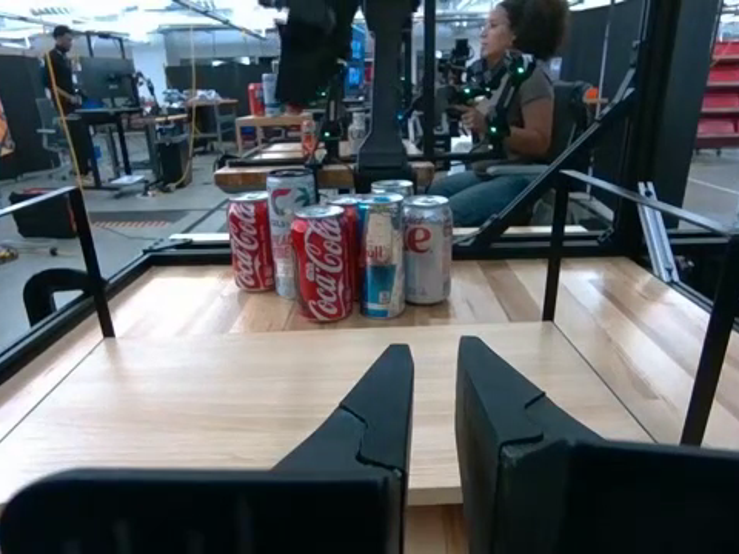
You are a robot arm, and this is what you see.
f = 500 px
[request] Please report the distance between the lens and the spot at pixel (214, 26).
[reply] The spot at pixel (214, 26) sits about 461.7 centimetres away.
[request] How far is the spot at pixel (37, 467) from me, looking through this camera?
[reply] Estimated at 29.4 centimetres.
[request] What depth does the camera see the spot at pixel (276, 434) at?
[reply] About 31.4 centimetres.
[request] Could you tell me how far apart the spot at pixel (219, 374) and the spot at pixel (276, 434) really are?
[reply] Looks like 9.5 centimetres.
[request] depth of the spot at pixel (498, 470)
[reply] About 7.4 centimetres.
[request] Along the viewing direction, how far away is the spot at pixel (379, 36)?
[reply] The depth is 70.9 centimetres.
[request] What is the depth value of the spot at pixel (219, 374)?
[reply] Around 38.6 centimetres.
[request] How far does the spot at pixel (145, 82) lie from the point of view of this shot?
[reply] The camera is 442.5 centimetres from the spot at pixel (145, 82).
